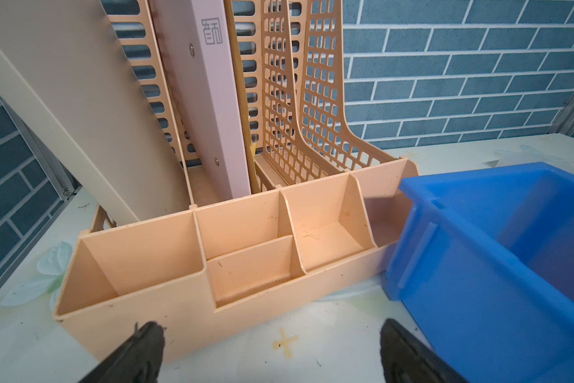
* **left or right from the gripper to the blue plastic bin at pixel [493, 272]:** Right.
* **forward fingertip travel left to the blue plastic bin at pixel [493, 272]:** 4 centimetres.
